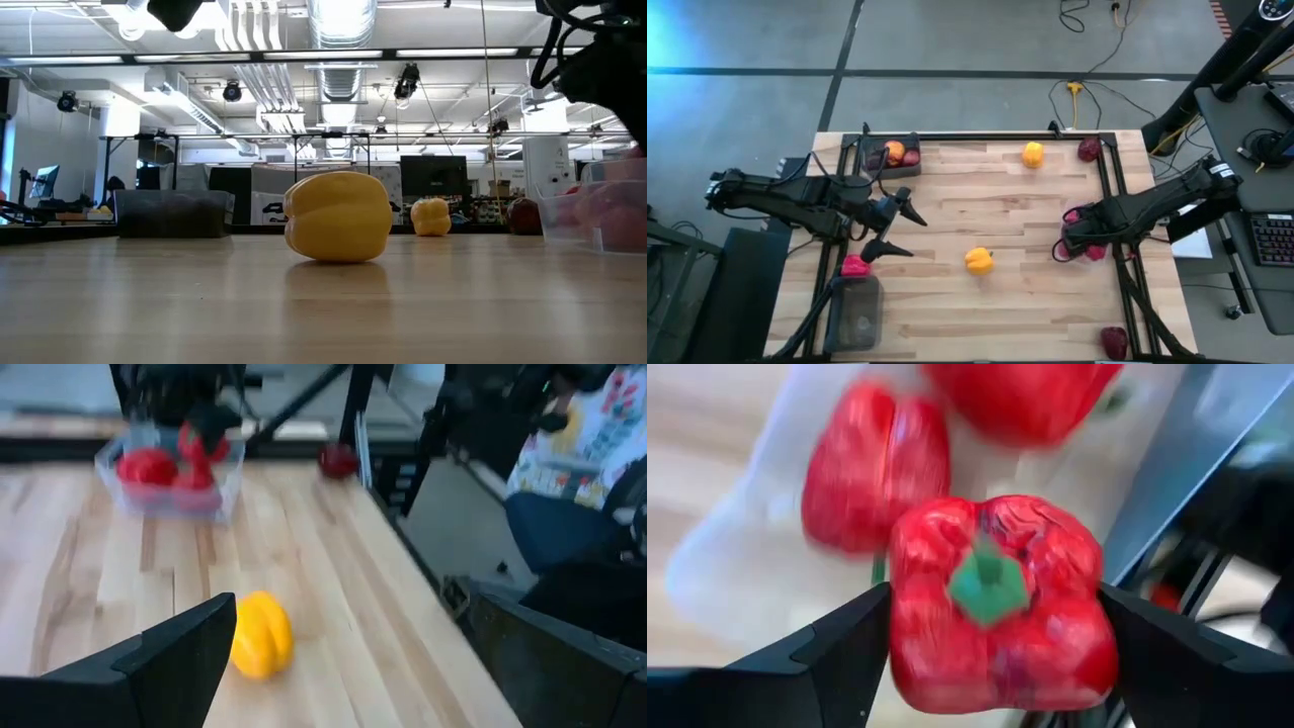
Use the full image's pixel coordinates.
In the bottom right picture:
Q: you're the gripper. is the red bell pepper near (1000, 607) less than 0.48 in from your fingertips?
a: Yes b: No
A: b
